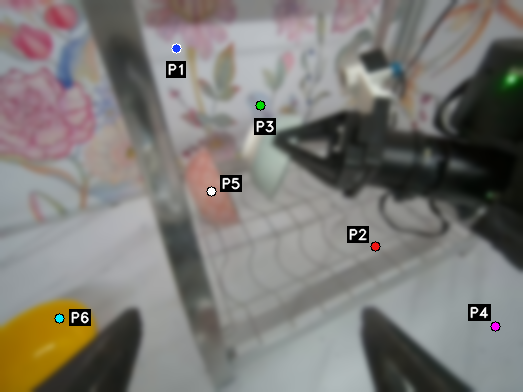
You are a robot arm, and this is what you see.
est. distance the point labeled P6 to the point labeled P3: 476 millimeters
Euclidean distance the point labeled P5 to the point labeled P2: 264 millimeters
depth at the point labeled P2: 365 millimeters
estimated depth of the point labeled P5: 283 millimeters
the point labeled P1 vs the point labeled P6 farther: the point labeled P1
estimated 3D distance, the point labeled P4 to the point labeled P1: 583 millimeters
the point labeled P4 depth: 286 millimeters
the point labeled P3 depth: 522 millimeters
